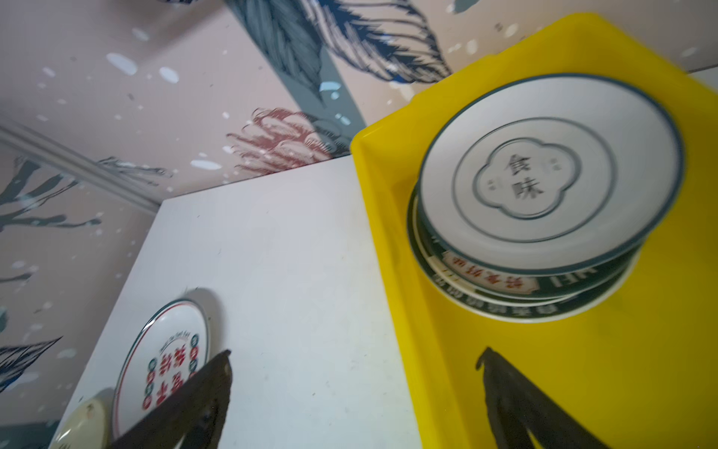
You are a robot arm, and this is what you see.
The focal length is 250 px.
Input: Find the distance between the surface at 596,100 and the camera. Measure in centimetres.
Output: 19.8
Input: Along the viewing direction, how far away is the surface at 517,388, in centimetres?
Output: 7.4
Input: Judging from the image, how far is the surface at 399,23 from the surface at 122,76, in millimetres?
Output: 407
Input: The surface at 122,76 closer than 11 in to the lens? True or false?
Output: false
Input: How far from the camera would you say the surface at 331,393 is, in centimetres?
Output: 28.0
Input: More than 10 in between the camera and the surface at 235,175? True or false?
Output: true
